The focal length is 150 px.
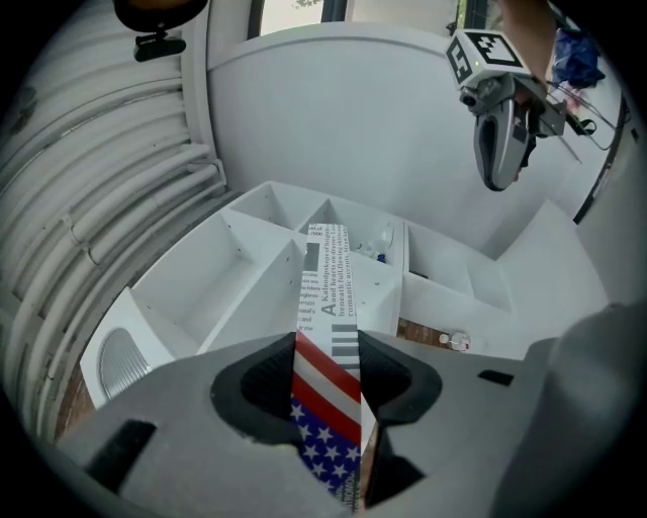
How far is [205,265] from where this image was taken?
493 millimetres

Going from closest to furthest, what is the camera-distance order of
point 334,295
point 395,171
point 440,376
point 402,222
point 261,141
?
point 440,376 < point 334,295 < point 402,222 < point 395,171 < point 261,141

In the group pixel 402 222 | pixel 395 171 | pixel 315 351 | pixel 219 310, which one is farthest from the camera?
pixel 395 171

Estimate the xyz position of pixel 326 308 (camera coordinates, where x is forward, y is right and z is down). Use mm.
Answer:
(97, 1, 32)

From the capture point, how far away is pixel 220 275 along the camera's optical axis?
0.58m

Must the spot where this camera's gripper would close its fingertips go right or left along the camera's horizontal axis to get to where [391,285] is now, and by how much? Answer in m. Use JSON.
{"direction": "right", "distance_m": 0.170}

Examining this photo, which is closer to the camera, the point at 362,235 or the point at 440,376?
the point at 440,376

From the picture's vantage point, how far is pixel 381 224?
587mm

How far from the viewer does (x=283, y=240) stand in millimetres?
447

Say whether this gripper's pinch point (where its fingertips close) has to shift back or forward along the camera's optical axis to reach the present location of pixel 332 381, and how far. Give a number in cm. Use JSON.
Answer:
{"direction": "back", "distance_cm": 4.1}

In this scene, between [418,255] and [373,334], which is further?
[418,255]

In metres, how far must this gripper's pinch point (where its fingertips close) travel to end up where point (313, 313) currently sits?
0.03

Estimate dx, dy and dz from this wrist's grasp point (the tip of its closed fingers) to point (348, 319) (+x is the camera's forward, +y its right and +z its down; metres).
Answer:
(-0.016, 0.008, -0.015)

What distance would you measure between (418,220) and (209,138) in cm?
167.0

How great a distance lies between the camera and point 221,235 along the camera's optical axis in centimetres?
52.6

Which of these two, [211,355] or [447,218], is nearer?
[211,355]

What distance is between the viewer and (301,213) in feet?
2.34

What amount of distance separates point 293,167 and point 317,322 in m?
1.08

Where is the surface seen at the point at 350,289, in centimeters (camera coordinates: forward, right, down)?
(10.5, 1.9, 2.2)

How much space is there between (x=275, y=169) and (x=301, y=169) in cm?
22.1

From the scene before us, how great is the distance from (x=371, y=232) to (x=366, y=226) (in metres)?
0.03

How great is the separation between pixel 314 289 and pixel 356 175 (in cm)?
89.7

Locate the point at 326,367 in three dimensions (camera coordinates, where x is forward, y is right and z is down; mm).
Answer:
(74, 1, 60)

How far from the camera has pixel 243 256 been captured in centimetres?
63.9

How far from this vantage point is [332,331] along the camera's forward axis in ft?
0.29

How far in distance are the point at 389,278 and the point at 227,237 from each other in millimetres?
608

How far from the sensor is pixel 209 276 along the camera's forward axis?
0.53 metres
